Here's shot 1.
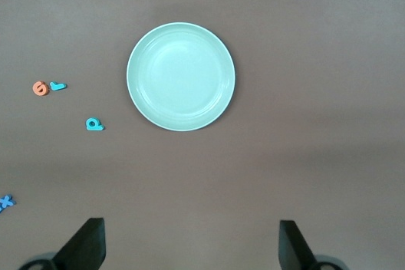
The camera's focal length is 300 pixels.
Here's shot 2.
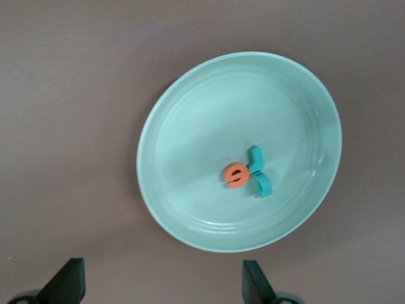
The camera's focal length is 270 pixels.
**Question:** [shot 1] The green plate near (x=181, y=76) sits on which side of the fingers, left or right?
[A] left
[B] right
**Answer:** [A] left

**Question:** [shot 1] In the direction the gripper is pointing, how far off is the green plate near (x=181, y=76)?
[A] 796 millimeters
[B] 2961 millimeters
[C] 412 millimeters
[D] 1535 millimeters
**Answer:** [C] 412 millimeters

